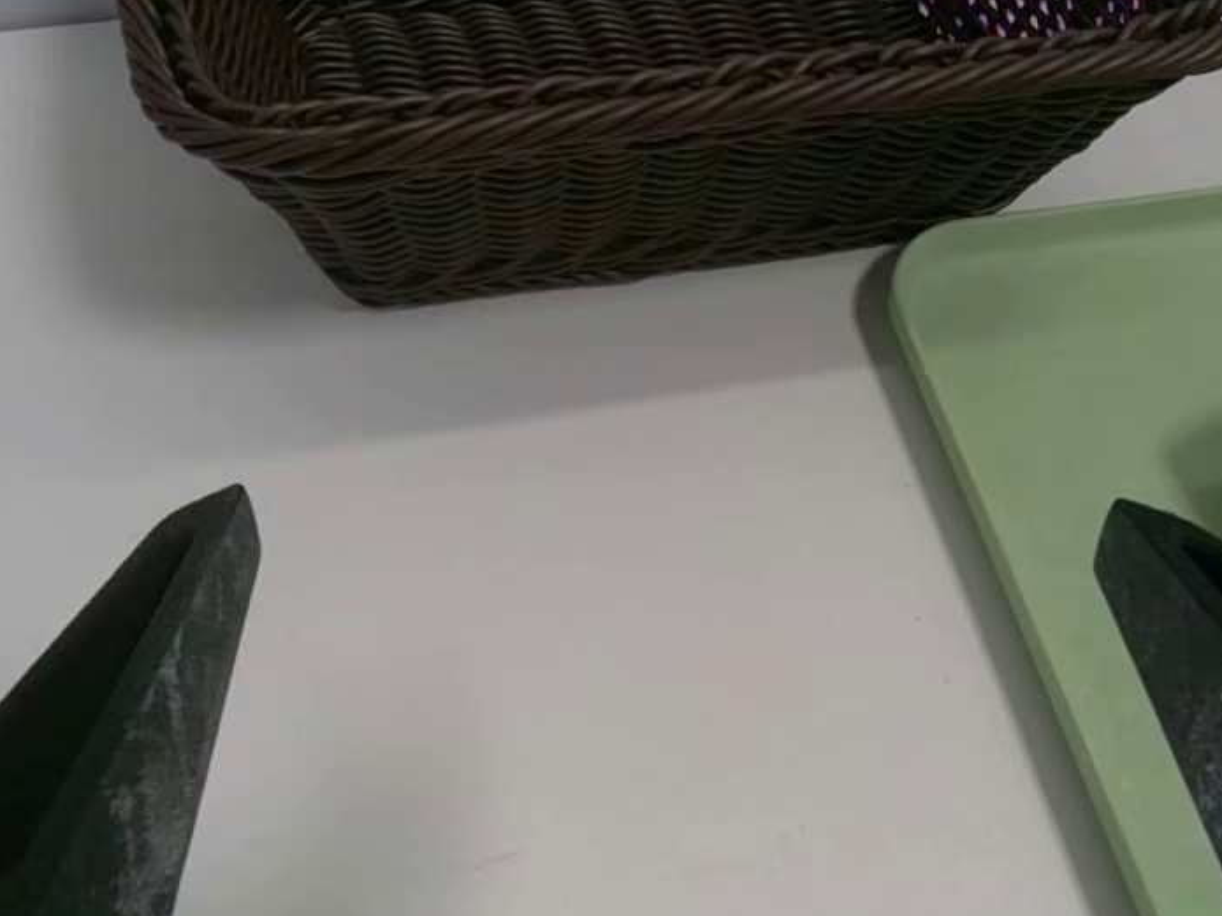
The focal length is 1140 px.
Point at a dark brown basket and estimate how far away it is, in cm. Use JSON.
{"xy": [528, 106], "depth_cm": 26.5}
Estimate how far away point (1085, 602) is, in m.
0.31
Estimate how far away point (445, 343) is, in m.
0.36
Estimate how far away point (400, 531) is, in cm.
32.2
